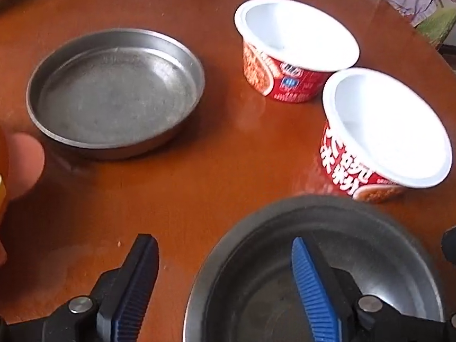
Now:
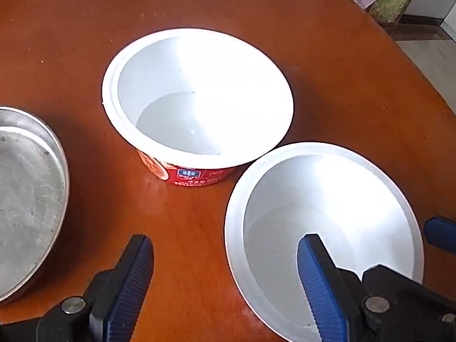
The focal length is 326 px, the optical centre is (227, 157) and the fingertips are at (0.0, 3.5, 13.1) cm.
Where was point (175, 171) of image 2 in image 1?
[280, 81]
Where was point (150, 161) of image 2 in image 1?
[261, 72]
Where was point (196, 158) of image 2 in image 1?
[303, 61]
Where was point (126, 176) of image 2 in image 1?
[231, 96]
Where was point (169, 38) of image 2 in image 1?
[271, 3]
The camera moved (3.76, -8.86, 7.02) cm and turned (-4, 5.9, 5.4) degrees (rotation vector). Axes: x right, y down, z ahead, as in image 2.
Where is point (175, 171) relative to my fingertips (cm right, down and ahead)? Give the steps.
In image 1: (280, 81)
Lens distortion: small
Corrected for the turn = (280, 81) rotated by (4, -5.9, -5.4) degrees = (238, 54)
Parallax in y = 54 − 171 = -117 px
Pixels from centre = 54 − 157 = -103 px
Depth = (focal length × move down − pixels from centre × move ahead) / parallax = (326 × (-8.86) − (-103) × 7.02) / (-117) = (-2888.36 − (-723.06)) / (-117) = -2165.3 / (-117) = 18.5 cm
Right of the camera = (x − centre x) × depth / focal length = (175 − 227) × 18.5 / 326 = -3.0 cm
Down from the camera = (y − centre y) × depth / focal length = (171 − 157) × 18.5 / 326 = 0.8 cm
From the fingertips = (right, down, depth) − fingertips = (-3.0, 0.8, 18.5) − (0.0, 3.5, 13.1) = (-3.0, -2.7, 5.4) cm
Between the fingers? no
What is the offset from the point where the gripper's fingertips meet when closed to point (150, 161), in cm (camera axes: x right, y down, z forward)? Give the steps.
In image 1: (261, 72)
Lens distortion: small
Corrected for the turn = (261, 72) rotated by (4, -5.9, -5.4) degrees = (218, 46)
Parallax in y = 46 − 161 = -115 px
Pixels from centre = 46 − 157 = -111 px
Depth = (focal length × move down − pixels from centre × move ahead) / parallax = (326 × (-8.86) − (-111) × 7.02) / (-115) = (-2888.36 − (-779.22)) / (-115) = -2109.14 / (-115) = 18.3 cm
Right of the camera = (x − centre x) × depth / focal length = (150 − 227) × 18.3 / 326 = -4.3 cm
Down from the camera = (y − centre y) × depth / focal length = (161 − 157) × 18.3 / 326 = 0.2 cm
From the fingertips = (right, down, depth) − fingertips = (-4.3, 0.2, 18.3) − (0.0, 3.5, 13.1) = (-4.3, -3.3, 5.2) cm
Between the fingers? no
